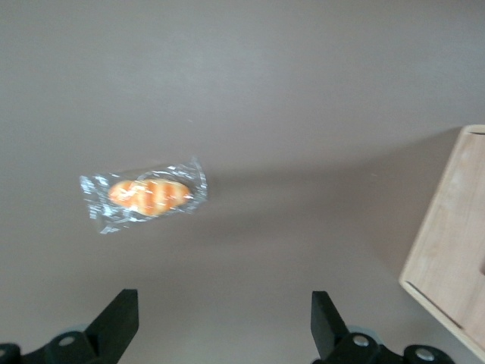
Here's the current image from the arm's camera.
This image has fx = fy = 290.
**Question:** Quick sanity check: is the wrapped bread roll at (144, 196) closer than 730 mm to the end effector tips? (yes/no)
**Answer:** Yes

